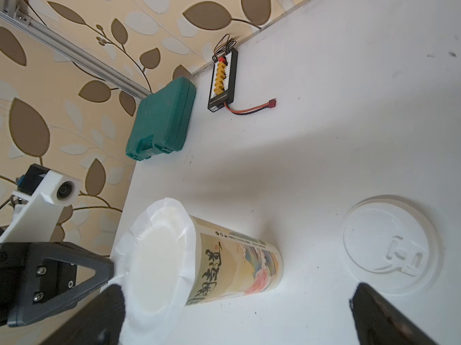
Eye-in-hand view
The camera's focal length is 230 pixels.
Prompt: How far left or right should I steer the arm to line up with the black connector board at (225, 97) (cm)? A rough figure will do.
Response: 2 centimeters to the left.

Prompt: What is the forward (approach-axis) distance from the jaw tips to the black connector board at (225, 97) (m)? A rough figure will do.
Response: 0.44 meters.

